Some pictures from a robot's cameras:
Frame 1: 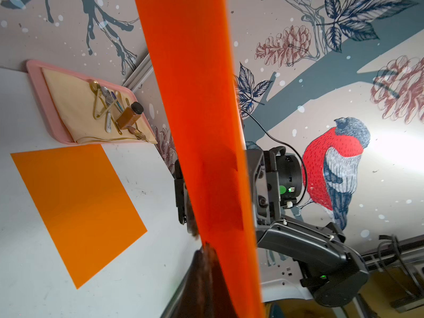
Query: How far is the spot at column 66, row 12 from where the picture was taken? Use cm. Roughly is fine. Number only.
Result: 45
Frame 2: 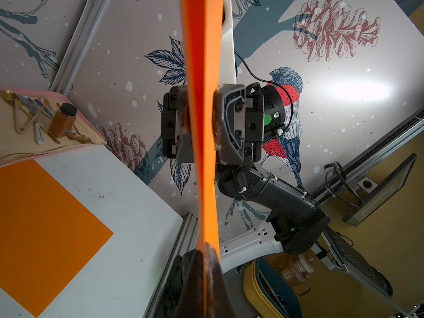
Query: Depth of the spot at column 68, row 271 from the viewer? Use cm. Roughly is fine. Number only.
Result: 37
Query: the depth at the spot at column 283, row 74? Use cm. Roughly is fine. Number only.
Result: 60
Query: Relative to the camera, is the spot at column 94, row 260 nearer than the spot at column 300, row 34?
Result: Yes
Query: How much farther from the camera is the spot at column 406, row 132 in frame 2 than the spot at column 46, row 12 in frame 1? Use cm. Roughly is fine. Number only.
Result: 15
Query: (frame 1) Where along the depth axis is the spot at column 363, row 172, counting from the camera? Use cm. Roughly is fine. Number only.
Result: 59
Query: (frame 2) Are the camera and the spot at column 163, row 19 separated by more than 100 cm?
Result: No
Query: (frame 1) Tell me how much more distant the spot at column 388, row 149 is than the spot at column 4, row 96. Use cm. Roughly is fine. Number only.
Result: 17
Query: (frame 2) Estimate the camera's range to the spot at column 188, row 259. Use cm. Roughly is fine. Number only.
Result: 51
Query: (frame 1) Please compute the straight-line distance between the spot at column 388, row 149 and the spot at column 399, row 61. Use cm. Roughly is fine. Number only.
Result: 23
